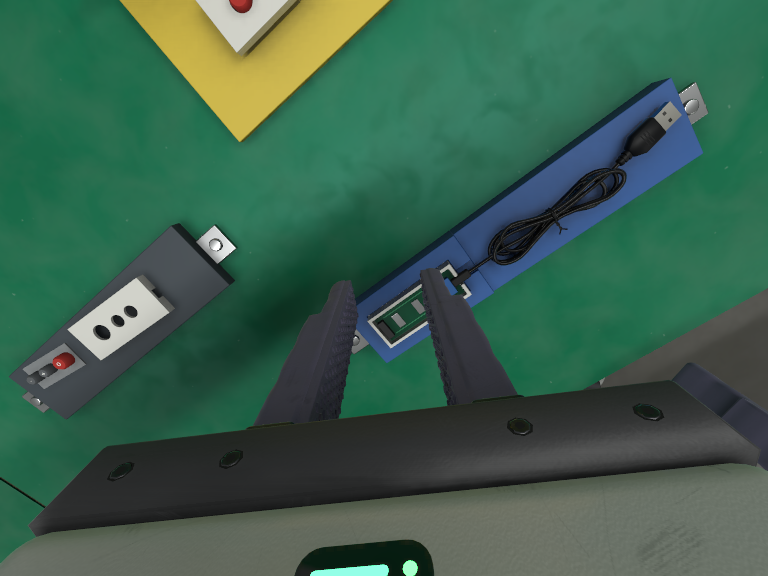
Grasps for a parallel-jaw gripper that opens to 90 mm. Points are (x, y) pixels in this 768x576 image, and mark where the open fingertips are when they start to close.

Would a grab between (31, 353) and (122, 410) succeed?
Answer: No

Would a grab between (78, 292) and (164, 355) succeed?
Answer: Yes

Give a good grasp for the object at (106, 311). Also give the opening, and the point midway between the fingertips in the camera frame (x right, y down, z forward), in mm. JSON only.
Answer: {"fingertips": [[86, 286], [165, 355]], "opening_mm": 82, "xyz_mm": [-218, 29, 295]}

